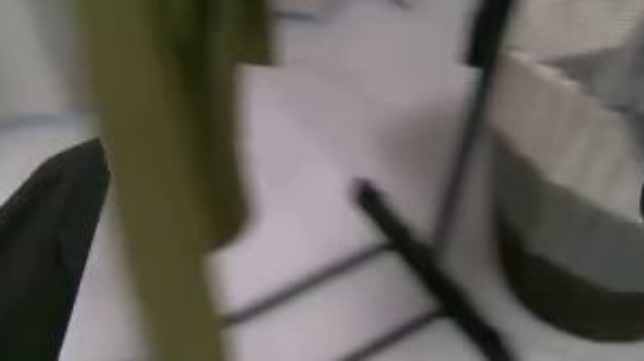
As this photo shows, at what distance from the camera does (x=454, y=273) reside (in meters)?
1.134

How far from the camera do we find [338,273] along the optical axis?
3.677 ft

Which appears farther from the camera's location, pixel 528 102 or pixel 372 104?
pixel 372 104

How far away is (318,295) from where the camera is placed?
1.088 meters

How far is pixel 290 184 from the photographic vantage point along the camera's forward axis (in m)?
1.235

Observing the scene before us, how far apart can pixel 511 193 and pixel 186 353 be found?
580 mm

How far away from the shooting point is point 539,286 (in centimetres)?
103.3

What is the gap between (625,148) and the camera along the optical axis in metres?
0.747

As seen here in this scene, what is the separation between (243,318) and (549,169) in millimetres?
500

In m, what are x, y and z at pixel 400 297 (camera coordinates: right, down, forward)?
(0.125, 0.185, 1.103)

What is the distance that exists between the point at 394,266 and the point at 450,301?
10.9 centimetres

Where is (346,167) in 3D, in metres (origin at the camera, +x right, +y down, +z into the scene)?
(0.046, -0.023, 1.268)

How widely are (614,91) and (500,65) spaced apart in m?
0.168

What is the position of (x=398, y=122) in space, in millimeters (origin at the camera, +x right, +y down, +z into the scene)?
(149, -111, 1345)

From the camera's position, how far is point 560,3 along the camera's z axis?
93.8cm

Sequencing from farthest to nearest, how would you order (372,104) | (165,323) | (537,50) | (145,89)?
1. (372,104)
2. (537,50)
3. (165,323)
4. (145,89)

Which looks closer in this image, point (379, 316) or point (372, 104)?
point (379, 316)

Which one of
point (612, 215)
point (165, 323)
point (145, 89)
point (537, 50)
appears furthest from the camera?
point (537, 50)

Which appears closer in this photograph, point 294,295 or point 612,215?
point 612,215

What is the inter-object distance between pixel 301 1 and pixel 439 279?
2.291 ft

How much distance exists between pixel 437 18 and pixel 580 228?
79.6 cm

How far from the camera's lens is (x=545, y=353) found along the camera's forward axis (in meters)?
1.059

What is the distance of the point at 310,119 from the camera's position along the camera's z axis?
1.339 meters
